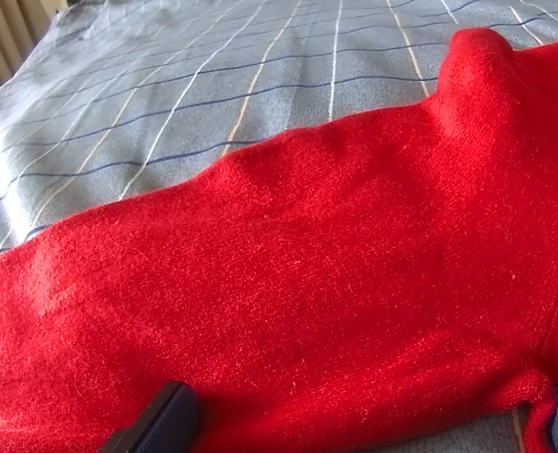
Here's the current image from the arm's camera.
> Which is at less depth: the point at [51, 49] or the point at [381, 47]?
the point at [381, 47]
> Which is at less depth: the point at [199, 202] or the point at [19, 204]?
the point at [199, 202]
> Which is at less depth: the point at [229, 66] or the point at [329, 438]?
the point at [329, 438]
